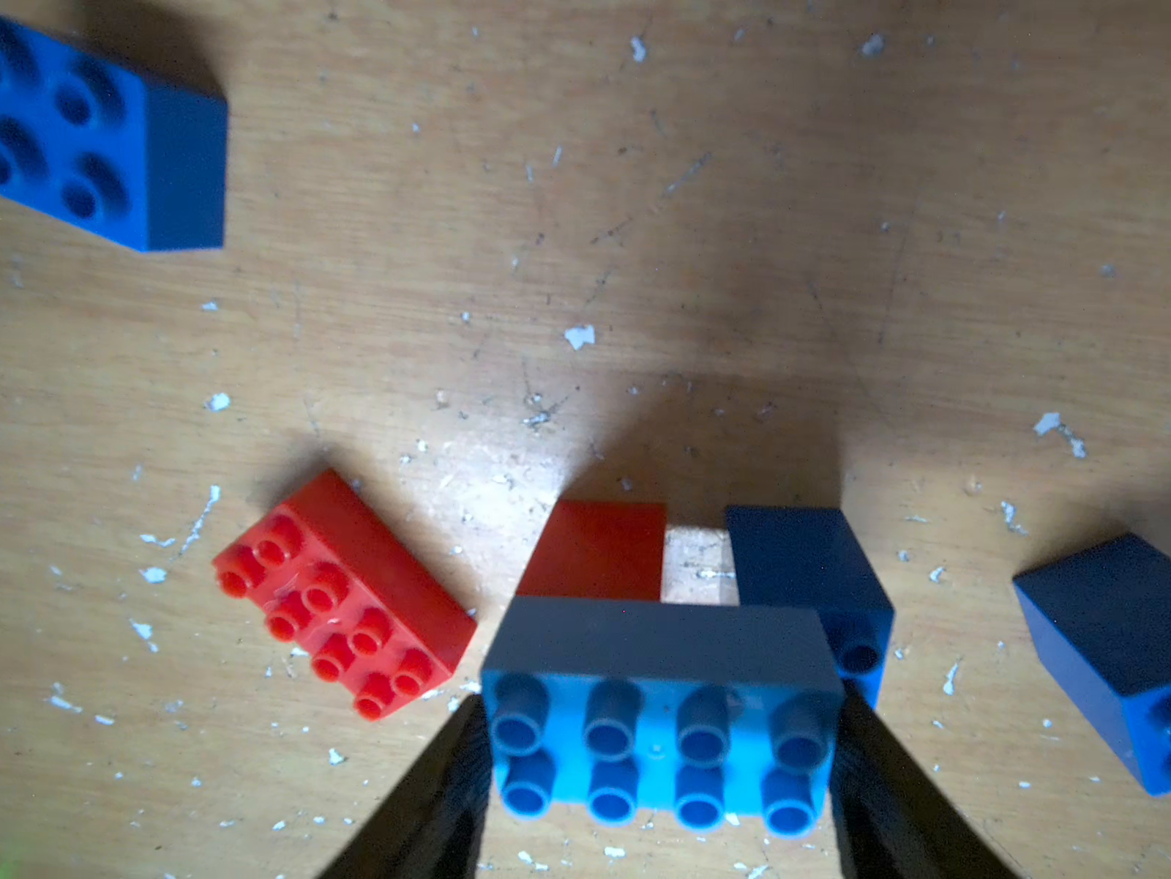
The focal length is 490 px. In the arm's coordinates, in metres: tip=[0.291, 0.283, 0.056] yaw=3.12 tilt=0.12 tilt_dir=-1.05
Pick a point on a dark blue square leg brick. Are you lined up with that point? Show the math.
Dark blue square leg brick: at (103, 148)
Going straight down, the gripper lands at: (643, 717)
Error right in the picture ≈ -0.108 m
Error up in the picture ≈ 0.096 m
Picture right, in the arm's axes = (cos(yaw), sin(yaw)) = (cos(3.12), sin(3.12)) = (-1.000, 0.022)
Picture up, in the arm's axes = (-sin(yaw), cos(yaw)) = (-0.022, -1.000)
Move = error right × picture right + error up × picture up = -0.108 × (-1.000, 0.022) + 0.096 × (-0.022, -1.000) = (0.106, -0.098) m
New position = tip + move = (0.291, 0.283) + (0.106, -0.098) = (0.397, 0.185) m
Length of the move = √(0.106² + (-0.098)²) = 0.144 m
Lined up (within 0.02 m)? 0.144 ≥ 0.02, so no
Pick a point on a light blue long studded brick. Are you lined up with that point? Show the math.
Light blue long studded brick: at (650, 706)
Going straight down, the gripper lands at: (643, 717)
Error right in the picture ≈ 0.002 m
Error up in the picture ≈ 0.017 m
Picture right, in the arm's axes = (cos(yaw), sin(yaw)) = (cos(3.12), sin(3.12)) = (-1.000, 0.022)
Picture up, in the arm's axes = (-sin(yaw), cos(yaw)) = (-0.022, -1.000)
Move = error right × picture right + error up × picture up = 0.002 × (-1.000, 0.022) + 0.017 × (-0.022, -1.000) = (-0.002, -0.017) m
New position = tip + move = (0.291, 0.283) + (-0.002, -0.017) = (0.289, 0.266) m
Length of the move = √((-0.002)² + (-0.017)²) = 0.017 m
Lined up (within 0.02 m)? 0.017 < 0.02, so yes
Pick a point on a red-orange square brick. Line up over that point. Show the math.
Red-orange square brick: at (348, 596)
Going straight down, the gripper lands at: (643, 717)
Error right in the picture ≈ -0.082 m
Error up in the picture ≈ -0.004 m
Picture right, in the arm's axes = (cos(yaw), sin(yaw)) = (cos(3.12), sin(3.12)) = (-1.000, 0.022)
Picture up, in the arm's axes = (-sin(yaw), cos(yaw)) = (-0.022, -1.000)
Move = error right × picture right + error up × picture up = -0.082 × (-1.000, 0.022) + (-0.004) × (-0.022, -1.000) = (0.082, 0.002) m
New position = tip + move = (0.291, 0.283) + (0.082, 0.002) = (0.373, 0.285) m
Length of the move = √(0.082² + 0.002²) = 0.082 m
Lined up before the move (within 0.02 m)? 0.082 ≥ 0.02, so no
